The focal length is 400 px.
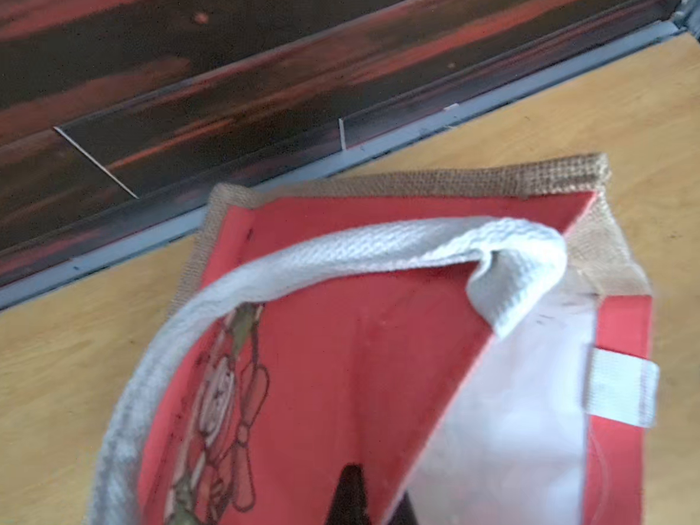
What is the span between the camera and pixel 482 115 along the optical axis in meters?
0.46

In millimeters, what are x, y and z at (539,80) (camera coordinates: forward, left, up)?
(479, -234, 209)

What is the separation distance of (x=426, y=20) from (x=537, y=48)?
178 millimetres

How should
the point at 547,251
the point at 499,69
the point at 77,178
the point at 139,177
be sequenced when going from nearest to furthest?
the point at 547,251, the point at 77,178, the point at 139,177, the point at 499,69

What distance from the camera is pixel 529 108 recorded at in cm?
46.1

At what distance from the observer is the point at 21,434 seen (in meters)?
0.38

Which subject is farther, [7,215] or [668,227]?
[668,227]

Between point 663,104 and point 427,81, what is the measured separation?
0.29m

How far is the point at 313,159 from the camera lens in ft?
1.49

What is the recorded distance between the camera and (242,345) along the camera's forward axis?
0.16 meters

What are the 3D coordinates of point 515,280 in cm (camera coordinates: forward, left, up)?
(9.1, -3.9, -0.4)

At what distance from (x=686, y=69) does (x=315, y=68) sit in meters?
0.46

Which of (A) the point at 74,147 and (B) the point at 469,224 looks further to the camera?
(A) the point at 74,147

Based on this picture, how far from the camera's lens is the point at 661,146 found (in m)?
0.44

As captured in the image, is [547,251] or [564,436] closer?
[547,251]

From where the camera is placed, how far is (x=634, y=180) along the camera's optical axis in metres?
0.42

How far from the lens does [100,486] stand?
14.9cm

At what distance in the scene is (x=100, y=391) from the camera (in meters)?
0.38

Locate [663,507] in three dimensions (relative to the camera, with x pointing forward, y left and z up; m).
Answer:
(0.327, -0.265, -0.194)

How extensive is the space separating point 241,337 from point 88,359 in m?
0.32

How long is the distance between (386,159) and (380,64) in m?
0.10

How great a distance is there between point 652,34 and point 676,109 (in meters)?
0.11

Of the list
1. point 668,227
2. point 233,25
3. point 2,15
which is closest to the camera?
point 2,15
